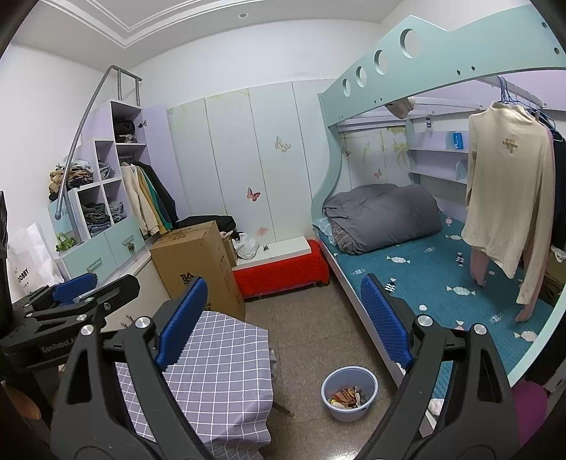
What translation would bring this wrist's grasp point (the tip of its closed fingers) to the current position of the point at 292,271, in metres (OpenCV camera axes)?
(0.067, 0.413, 1.652)

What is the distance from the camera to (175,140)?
173.1 centimetres

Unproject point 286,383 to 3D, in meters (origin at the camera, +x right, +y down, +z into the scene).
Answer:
(0.014, 0.966, 1.009)

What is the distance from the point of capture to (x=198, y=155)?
1799 millimetres

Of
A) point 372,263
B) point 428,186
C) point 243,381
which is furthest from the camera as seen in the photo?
point 428,186

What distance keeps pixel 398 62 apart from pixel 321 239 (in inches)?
60.25

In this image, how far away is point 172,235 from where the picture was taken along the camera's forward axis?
1.433 meters

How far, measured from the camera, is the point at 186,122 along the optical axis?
5.589 ft

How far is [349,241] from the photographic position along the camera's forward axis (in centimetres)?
142.9

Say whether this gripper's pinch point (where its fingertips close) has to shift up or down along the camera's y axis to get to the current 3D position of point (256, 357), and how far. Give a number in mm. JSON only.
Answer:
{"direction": "down", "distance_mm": 348}

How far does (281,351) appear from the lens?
1271 millimetres

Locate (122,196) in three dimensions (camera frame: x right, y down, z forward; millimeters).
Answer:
(-1161, -150, 1249)

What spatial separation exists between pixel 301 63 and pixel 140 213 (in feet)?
6.159

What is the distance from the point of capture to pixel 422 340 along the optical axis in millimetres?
62

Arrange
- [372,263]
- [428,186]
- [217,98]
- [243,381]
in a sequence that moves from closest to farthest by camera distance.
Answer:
[243,381], [372,263], [217,98], [428,186]

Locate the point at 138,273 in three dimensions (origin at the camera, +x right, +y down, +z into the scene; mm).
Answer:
(-901, 344, 1103)

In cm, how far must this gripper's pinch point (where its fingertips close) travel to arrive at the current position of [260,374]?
48.9

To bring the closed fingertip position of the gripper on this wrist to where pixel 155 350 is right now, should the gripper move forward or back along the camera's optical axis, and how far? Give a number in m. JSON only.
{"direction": "back", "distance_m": 0.076}

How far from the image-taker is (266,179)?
1.928 metres

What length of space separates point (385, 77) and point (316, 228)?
1498mm

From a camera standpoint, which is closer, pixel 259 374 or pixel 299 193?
pixel 259 374

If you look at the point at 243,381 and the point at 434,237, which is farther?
the point at 434,237

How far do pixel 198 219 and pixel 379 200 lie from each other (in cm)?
150.4

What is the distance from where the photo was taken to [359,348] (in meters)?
1.142

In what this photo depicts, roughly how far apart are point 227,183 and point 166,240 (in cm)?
78.7

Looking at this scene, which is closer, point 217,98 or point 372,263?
point 372,263

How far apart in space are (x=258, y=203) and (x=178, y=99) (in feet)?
4.195
